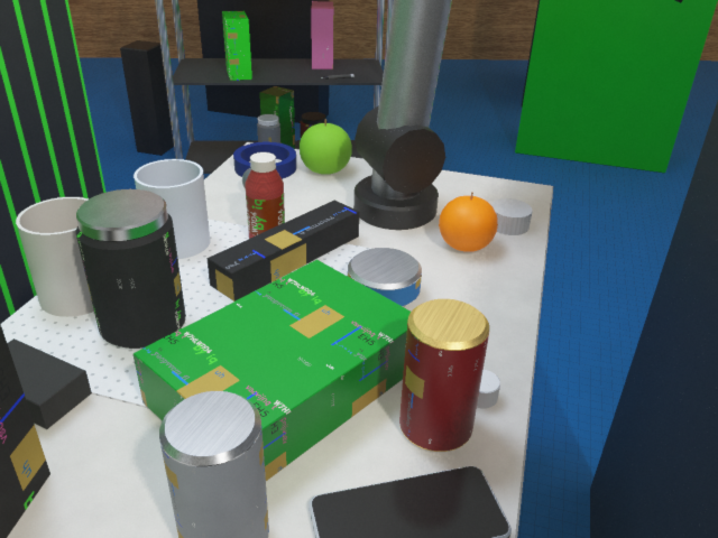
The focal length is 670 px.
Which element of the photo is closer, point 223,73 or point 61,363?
point 61,363

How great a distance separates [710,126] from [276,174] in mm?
606

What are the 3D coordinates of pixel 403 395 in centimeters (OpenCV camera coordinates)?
(3.8, 10.9, 57.5)

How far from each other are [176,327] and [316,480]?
0.237 metres

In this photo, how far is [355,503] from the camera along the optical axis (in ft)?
1.716

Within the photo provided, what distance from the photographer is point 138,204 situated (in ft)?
2.104

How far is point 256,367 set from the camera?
22.51 inches

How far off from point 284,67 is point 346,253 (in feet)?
4.082

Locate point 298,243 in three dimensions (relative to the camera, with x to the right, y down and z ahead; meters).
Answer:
(-0.071, -0.030, 0.795)

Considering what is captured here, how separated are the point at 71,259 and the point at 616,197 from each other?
2195mm

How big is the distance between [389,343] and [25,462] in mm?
309

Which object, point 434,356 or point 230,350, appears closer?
point 434,356

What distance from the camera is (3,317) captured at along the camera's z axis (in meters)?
1.101

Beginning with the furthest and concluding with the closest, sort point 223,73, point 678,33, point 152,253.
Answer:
point 678,33 > point 223,73 > point 152,253

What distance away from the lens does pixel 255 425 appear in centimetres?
43.8

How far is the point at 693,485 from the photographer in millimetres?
726

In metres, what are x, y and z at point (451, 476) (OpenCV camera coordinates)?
(0.076, 0.171, 0.548)

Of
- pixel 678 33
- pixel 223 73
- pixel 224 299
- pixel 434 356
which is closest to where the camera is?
pixel 434 356

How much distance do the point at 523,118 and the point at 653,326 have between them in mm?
1810

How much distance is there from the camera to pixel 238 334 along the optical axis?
608 mm

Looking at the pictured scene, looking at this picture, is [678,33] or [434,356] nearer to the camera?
[434,356]

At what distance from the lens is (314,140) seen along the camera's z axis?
99.9 centimetres

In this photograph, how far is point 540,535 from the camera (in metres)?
1.263
